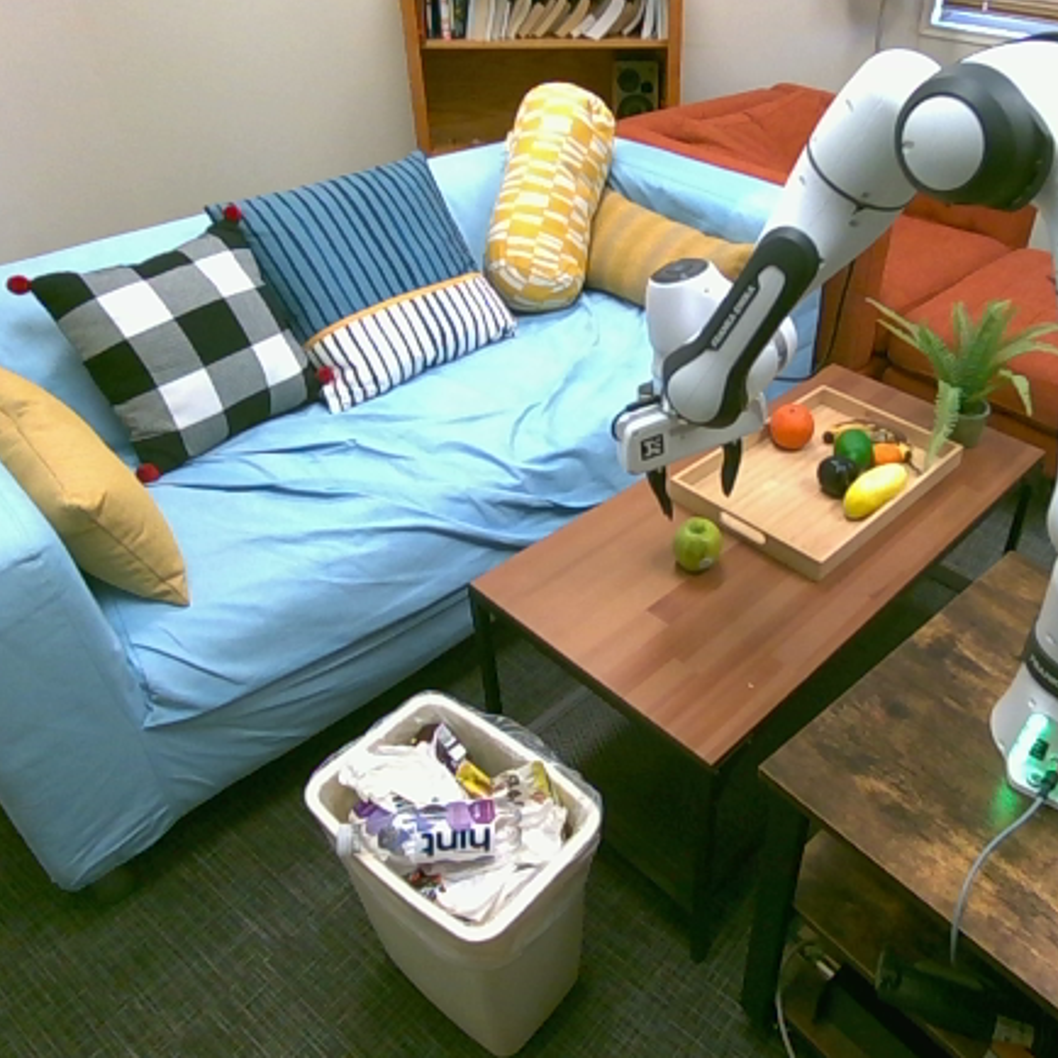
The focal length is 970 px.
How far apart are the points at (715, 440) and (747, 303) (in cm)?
32.3
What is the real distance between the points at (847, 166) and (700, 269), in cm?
26.7
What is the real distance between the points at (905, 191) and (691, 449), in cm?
46.2
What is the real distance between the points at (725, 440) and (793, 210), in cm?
40.3
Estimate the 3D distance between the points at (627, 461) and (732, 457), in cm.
15.7
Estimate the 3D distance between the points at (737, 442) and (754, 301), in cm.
35.5
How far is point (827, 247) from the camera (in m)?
0.895
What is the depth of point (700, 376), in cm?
100.0
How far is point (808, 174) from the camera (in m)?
0.883
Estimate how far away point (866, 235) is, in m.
0.897
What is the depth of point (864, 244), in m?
0.910
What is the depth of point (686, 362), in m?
1.005
